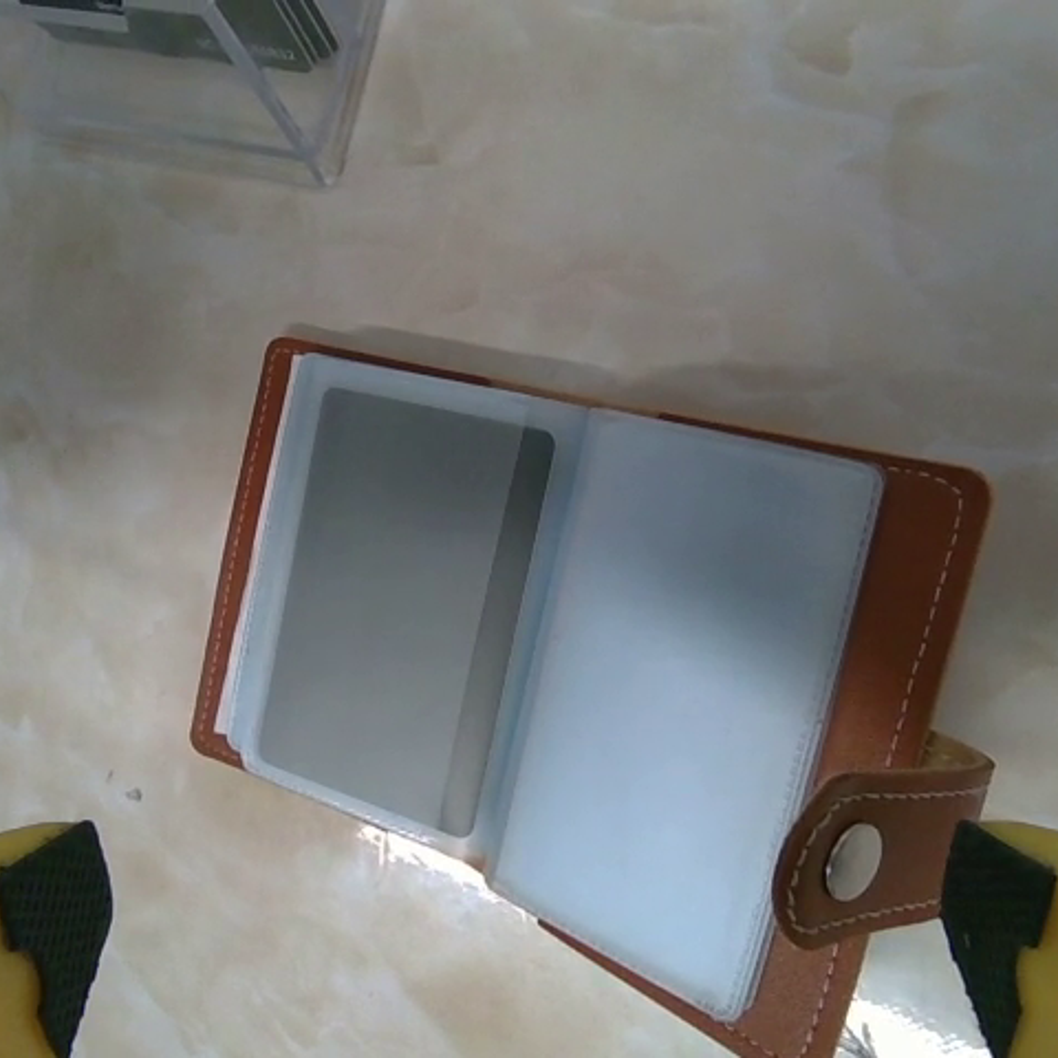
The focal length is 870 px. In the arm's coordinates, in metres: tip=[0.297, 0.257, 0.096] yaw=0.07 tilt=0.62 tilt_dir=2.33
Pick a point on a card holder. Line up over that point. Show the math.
Card holder: at (682, 622)
Spot straight below the gripper: (673, 747)
Gap right in the picture ≈ 0.002 m
Gap up in the picture ≈ 0.022 m
Picture right, in the arm's axes = (cos(yaw), sin(yaw)) = (cos(0.07), sin(0.07)) = (0.998, 0.070)
Picture up, in the arm's axes = (-sin(yaw), cos(yaw)) = (-0.070, 0.998)
Move = gap right × picture right + gap up × picture up = 0.002 × (0.998, 0.070) + 0.022 × (-0.070, 0.998) = (0.000, 0.022) m
Target = tip + move = (0.297, 0.257) + (0.000, 0.022) = (0.297, 0.279) m
Distance to move = √(0.000² + 0.022²) = 0.022 m
Already lined up (within 0.02 m)? 0.022 ≥ 0.02, so no
